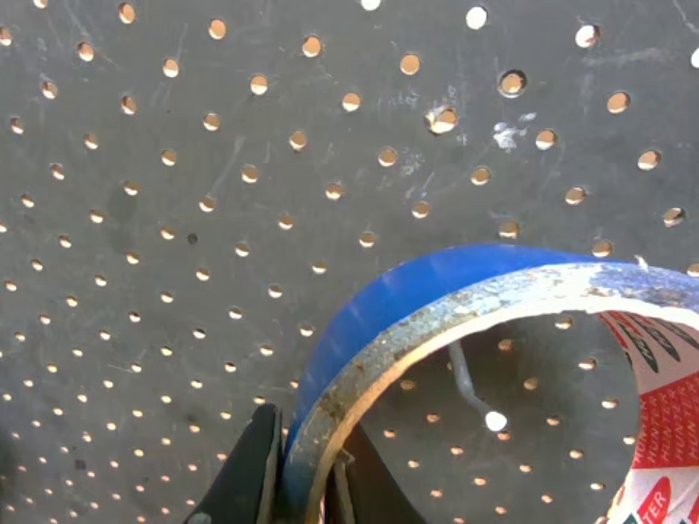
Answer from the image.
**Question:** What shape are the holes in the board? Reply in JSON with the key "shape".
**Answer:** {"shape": "round"}

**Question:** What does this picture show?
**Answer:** A roll of blue tape is in front of a dark grey pegboard, with dark gripper fingers at its lower left edge.

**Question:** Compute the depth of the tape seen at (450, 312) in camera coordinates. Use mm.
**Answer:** 70

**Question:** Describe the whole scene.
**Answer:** A scuffed dark grey board with rows of holes fills the background. In front of it at the lower right is a roll of blue tape with a worn, dirty edge and red and white printing inside its core. Two dark gripper fingers are at the roll's lower left edge, and a light-coloured peg or hook on the board shows through the middle of the roll.

